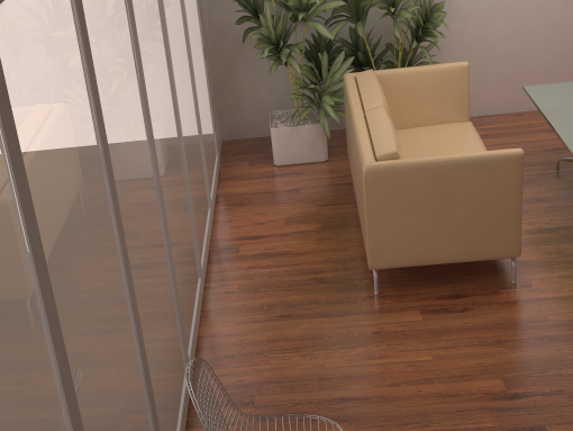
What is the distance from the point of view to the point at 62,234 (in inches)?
109

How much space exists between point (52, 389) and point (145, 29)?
2.52 metres

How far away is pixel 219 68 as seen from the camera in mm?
8152

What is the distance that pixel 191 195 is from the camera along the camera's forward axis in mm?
5855

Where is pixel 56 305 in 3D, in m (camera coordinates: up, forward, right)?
(-0.24, 2.62, -0.62)

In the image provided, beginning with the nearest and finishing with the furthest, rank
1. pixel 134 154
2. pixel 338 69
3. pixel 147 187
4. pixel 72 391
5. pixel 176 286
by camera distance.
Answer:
pixel 72 391
pixel 134 154
pixel 147 187
pixel 176 286
pixel 338 69

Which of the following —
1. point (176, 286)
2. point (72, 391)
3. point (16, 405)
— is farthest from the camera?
point (176, 286)

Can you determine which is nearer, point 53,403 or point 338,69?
point 53,403

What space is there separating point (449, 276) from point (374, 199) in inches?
29.6

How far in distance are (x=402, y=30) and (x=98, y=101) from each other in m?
4.89

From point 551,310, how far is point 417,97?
7.00 feet

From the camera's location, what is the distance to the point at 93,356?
9.82 ft

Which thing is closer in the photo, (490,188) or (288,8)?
(490,188)

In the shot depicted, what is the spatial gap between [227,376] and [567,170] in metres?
3.26

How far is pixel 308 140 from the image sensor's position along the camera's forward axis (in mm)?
7672

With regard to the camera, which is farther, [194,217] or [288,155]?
[288,155]

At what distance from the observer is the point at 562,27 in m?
8.06

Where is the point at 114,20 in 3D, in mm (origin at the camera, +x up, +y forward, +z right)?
(754, 3864, -671)

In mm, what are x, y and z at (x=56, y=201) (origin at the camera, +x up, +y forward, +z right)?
(38, 2729, -639)

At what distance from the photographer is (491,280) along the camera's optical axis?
581 cm

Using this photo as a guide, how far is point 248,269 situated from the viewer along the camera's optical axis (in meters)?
6.21

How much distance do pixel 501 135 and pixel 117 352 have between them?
17.0ft

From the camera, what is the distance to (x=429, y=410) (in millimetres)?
4726
